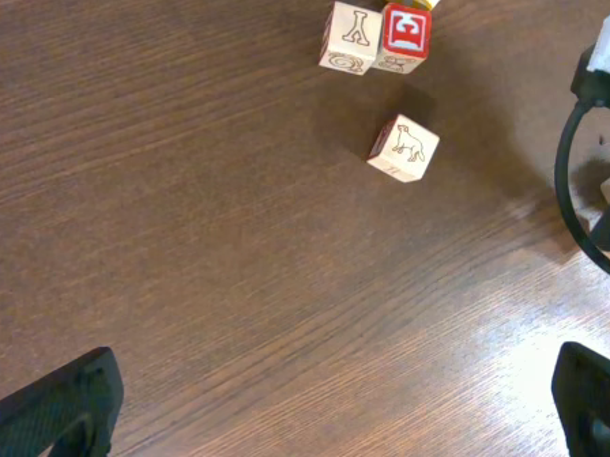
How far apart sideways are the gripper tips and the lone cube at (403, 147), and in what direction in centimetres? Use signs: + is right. 3.9
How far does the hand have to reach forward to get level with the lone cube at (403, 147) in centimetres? 18.8
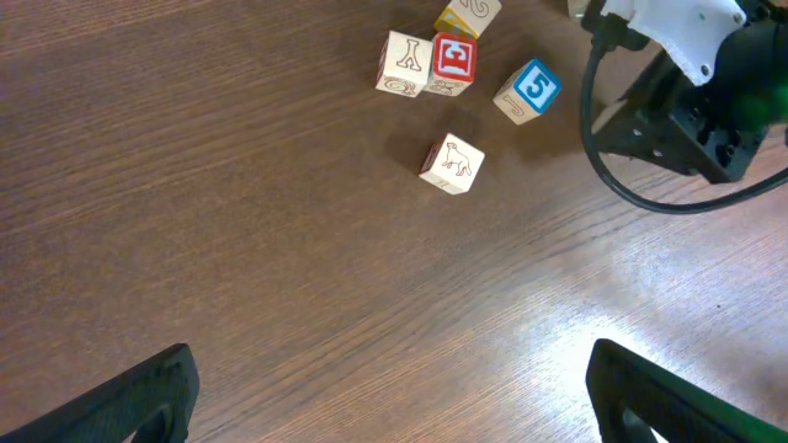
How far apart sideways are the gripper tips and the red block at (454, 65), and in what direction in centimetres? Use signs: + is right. 4.1
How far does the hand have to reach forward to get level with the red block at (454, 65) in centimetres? 21.8
